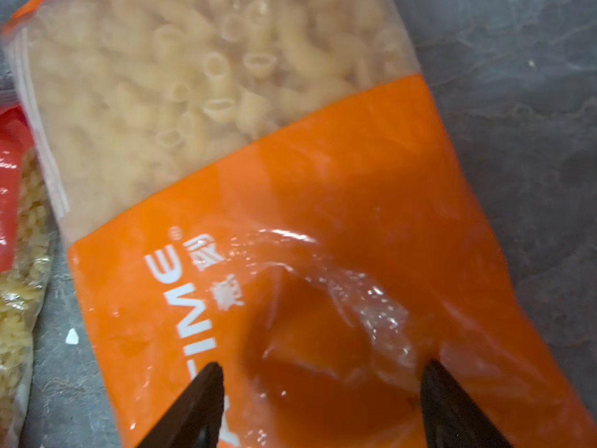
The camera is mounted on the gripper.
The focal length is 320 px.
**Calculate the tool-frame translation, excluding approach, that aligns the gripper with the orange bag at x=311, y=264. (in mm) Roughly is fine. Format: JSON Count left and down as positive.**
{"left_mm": 0, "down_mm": -29}

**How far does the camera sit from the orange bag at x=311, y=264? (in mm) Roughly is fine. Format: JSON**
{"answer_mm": 95}

